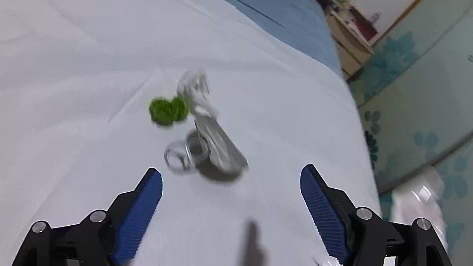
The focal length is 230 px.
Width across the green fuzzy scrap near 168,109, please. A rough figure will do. 3 cm.
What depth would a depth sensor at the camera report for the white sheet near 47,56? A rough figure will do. 16 cm.
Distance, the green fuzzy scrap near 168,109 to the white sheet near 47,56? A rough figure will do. 13 cm.
